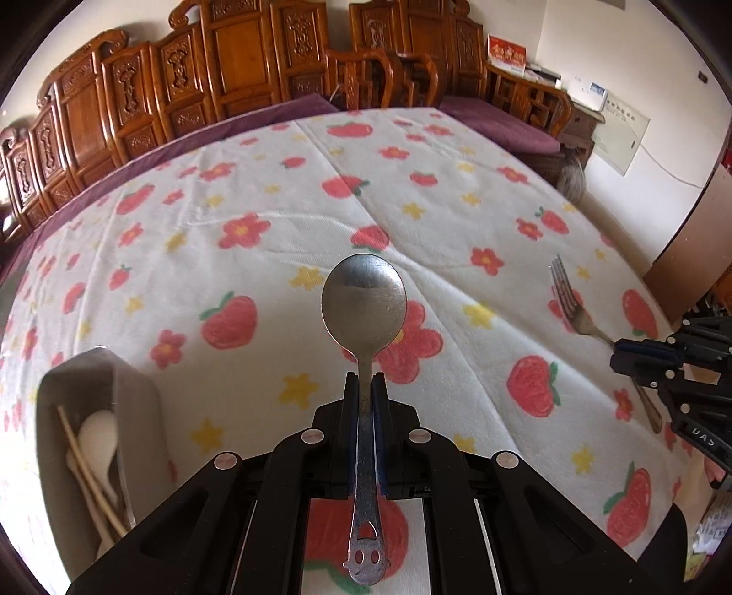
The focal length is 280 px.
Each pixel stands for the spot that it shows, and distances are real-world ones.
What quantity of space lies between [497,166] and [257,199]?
35.3 centimetres

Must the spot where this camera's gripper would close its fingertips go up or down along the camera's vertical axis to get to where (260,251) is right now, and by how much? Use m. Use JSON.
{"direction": "up", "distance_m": 0.089}

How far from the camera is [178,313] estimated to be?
20.5 centimetres

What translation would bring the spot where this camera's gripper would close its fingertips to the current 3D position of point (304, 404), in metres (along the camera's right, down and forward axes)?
(-0.039, 0.025, 0.041)

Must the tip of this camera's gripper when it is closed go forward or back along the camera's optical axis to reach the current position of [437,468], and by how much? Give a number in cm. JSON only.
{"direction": "back", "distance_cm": 6.6}

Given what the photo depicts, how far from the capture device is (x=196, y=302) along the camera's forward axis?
0.211m

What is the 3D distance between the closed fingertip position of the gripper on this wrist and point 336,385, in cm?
5.5

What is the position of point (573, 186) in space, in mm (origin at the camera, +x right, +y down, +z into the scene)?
(1208, -726, 1178)

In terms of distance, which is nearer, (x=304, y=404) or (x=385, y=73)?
(x=304, y=404)

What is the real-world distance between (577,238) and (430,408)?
0.301 metres

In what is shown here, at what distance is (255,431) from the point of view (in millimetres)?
160

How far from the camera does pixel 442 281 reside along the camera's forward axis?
0.752 feet

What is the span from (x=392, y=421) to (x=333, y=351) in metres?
0.111

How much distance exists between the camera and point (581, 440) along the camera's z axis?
0.501ft

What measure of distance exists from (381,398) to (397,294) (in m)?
0.057

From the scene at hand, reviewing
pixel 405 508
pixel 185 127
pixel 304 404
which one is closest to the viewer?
pixel 405 508

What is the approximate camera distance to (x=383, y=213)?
276 millimetres

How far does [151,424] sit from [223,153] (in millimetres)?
422

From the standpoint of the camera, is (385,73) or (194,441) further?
(385,73)

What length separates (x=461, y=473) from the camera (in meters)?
0.062

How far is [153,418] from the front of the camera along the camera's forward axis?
0.473ft

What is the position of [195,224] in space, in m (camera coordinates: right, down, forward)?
(-0.194, -0.098, 0.268)

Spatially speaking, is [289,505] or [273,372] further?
[273,372]

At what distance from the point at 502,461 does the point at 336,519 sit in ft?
0.391

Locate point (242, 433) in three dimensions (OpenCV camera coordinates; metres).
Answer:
(-0.080, 0.079, 0.158)

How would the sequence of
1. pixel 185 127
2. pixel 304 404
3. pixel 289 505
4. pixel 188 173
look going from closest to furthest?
pixel 289 505 → pixel 304 404 → pixel 188 173 → pixel 185 127

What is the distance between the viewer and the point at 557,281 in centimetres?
23.7
